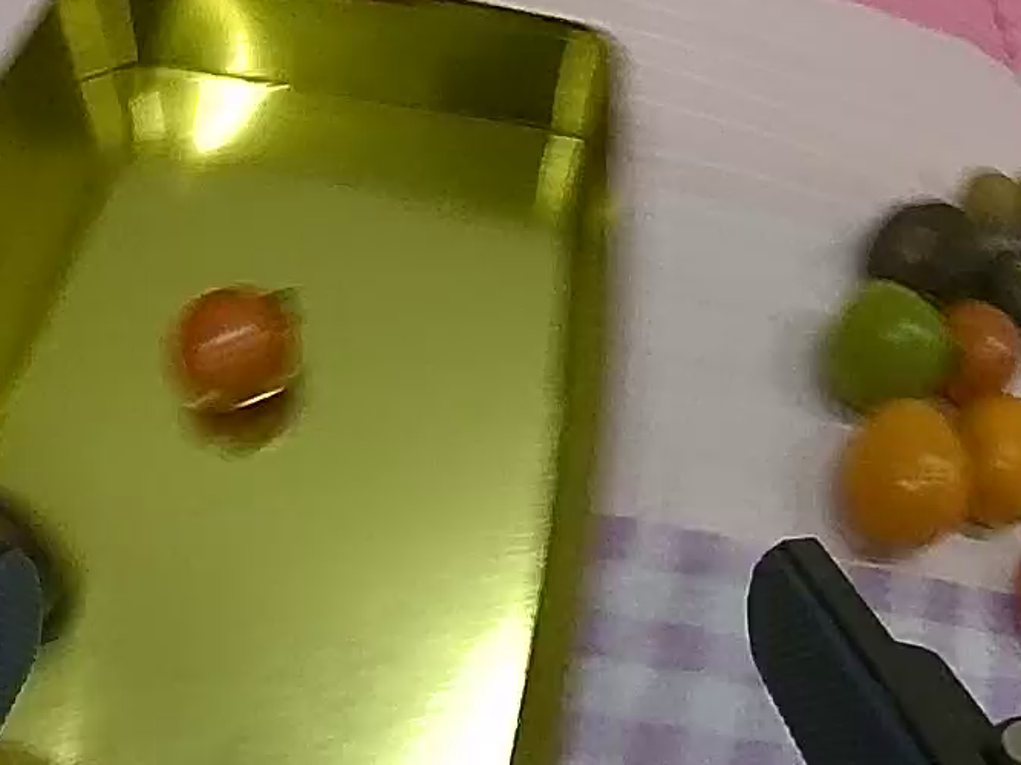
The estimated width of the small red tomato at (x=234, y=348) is 3.2 cm.
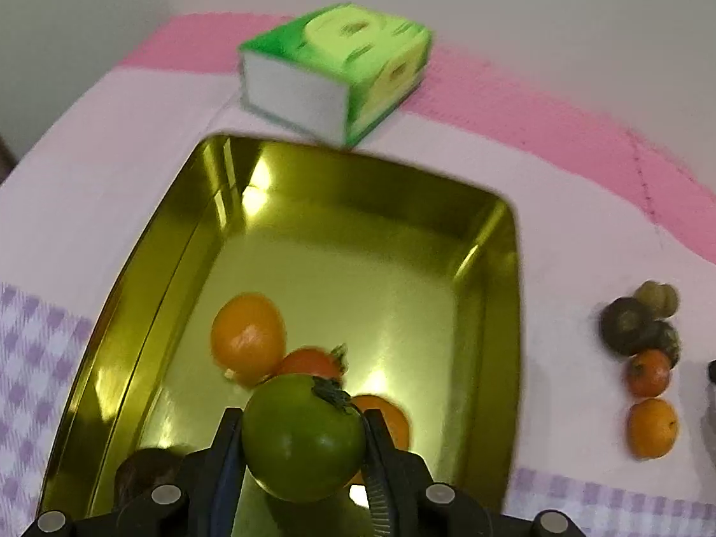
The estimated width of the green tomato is 3.3 cm.
